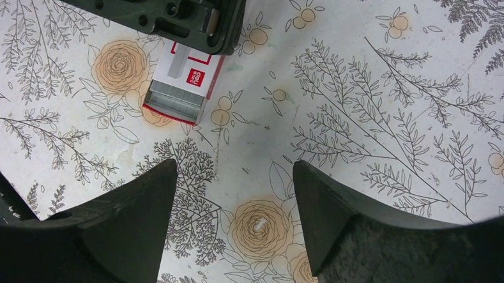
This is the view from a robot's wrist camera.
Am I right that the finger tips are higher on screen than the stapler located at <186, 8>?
no

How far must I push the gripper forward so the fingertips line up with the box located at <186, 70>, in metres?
0.064 m

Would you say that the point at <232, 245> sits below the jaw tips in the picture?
yes

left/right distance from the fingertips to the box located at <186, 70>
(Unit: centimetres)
3.1 cm to the left

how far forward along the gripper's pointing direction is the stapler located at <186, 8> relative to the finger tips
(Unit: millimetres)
13 mm

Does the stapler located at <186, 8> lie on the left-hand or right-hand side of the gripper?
left

